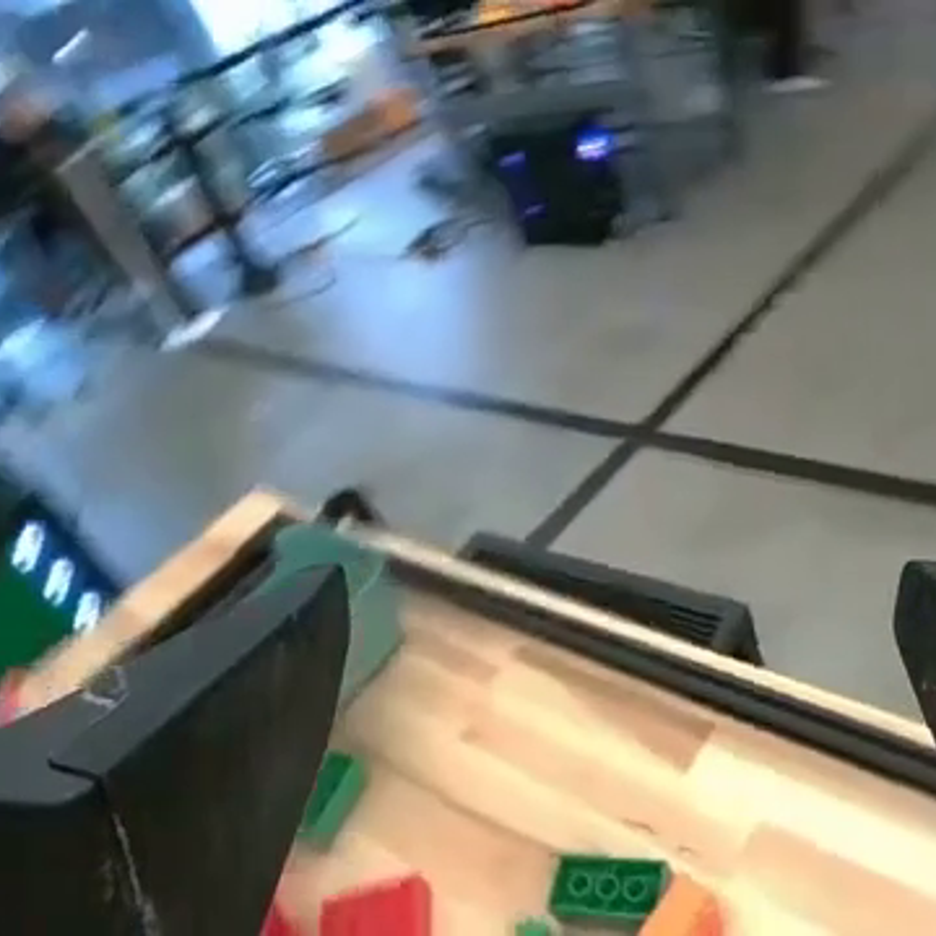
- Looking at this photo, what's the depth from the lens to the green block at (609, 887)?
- 18.2 inches
